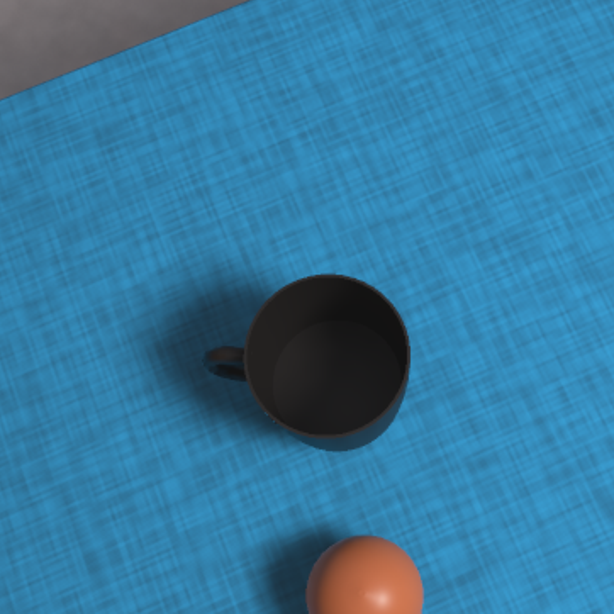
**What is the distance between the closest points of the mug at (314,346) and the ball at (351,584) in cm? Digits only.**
5

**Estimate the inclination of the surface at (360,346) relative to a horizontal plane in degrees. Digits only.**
0

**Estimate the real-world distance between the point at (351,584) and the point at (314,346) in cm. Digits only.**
16

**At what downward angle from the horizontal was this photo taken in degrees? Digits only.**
75

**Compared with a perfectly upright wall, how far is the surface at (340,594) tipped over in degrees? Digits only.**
68

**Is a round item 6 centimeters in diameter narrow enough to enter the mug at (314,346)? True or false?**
true

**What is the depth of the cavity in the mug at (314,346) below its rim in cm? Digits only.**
9

